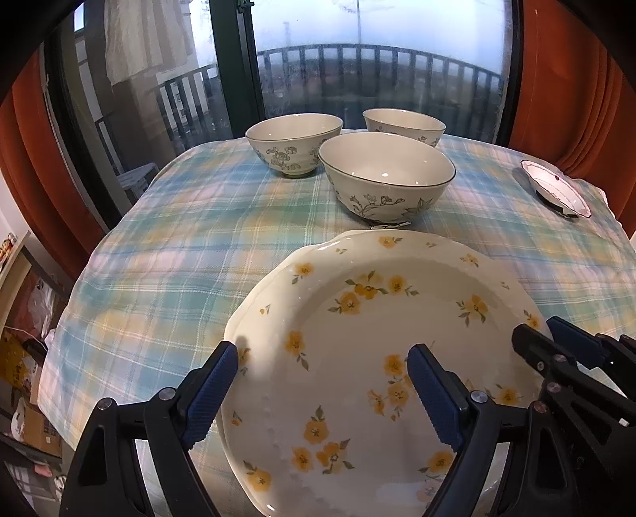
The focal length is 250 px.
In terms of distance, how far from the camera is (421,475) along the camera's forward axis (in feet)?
0.296

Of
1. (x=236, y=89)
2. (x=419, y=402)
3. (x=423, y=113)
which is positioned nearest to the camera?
(x=419, y=402)

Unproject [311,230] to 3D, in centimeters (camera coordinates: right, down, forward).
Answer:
(-0.8, -4.5, 23.0)

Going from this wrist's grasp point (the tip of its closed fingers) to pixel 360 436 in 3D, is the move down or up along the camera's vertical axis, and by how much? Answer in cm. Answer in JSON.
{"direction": "down", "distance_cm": 4.8}

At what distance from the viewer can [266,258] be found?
21.1 cm

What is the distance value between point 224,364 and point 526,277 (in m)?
0.266

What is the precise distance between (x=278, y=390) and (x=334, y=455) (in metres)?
0.045

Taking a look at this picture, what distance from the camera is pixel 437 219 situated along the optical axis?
23.6 cm

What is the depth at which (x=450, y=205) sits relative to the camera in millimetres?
255

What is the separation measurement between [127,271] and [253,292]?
196 mm

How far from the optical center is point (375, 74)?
17.54 inches

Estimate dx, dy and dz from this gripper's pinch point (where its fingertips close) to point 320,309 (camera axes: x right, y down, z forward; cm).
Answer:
(0.0, -1.7, 1.0)

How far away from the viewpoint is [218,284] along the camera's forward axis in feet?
0.642

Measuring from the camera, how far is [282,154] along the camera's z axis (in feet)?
0.811

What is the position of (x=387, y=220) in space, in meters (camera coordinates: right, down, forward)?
(0.057, -0.049, 0.199)

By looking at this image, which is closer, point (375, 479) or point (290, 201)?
point (375, 479)

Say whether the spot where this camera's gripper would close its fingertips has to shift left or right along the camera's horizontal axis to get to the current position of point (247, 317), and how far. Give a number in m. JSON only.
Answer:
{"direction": "left", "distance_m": 0.041}

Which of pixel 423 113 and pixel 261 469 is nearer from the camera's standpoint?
pixel 261 469

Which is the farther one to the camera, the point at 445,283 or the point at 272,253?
the point at 272,253

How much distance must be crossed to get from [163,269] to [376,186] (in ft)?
0.703

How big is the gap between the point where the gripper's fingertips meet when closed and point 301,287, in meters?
0.033

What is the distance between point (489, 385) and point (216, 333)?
190 mm

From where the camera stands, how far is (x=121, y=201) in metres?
0.855

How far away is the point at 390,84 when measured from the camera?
46.0cm

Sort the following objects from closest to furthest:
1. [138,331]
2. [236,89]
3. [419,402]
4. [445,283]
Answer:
1. [419,402]
2. [445,283]
3. [138,331]
4. [236,89]

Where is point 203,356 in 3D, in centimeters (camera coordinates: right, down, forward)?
(-8.5, 5.7, 15.7)

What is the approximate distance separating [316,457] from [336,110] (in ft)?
2.285
